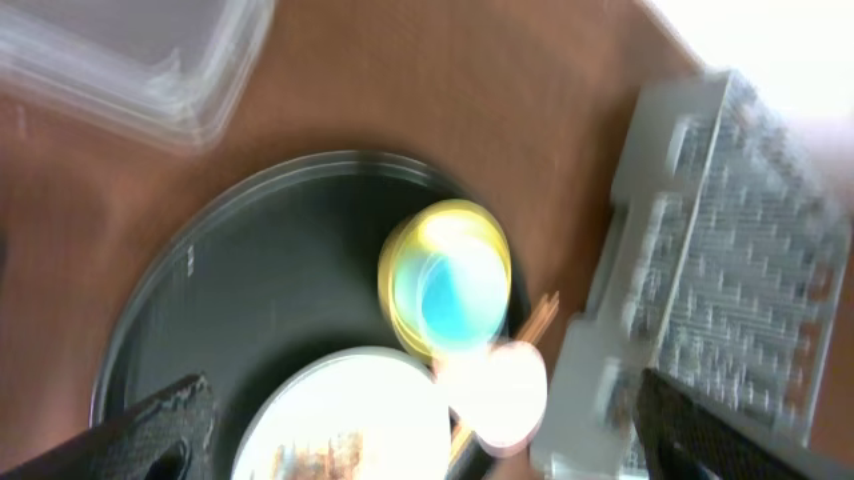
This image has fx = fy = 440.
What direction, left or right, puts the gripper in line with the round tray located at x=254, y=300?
left
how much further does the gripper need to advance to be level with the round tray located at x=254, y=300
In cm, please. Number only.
18.3
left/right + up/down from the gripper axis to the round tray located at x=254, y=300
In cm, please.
left 12.2, down 9.9
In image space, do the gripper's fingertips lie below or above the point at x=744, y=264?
below
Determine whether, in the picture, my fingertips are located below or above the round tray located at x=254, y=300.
below
